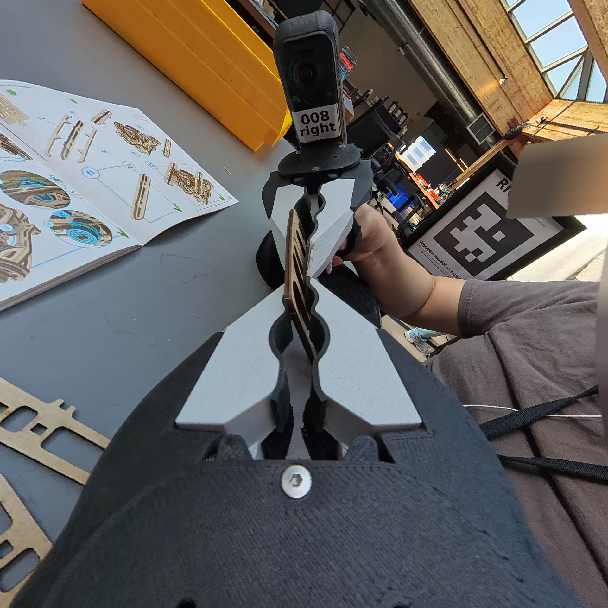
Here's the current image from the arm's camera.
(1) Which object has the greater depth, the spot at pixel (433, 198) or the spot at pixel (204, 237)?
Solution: Probably the spot at pixel (433, 198).
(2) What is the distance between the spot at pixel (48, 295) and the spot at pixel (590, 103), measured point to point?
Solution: About 763 cm apart.
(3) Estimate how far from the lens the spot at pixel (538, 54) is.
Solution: It's 476 cm away.
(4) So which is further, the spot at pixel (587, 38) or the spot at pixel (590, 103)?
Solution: The spot at pixel (590, 103), I'd say.
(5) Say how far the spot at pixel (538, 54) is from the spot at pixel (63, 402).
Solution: My estimate is 798 cm.
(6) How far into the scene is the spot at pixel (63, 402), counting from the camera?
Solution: 11 cm from the camera.
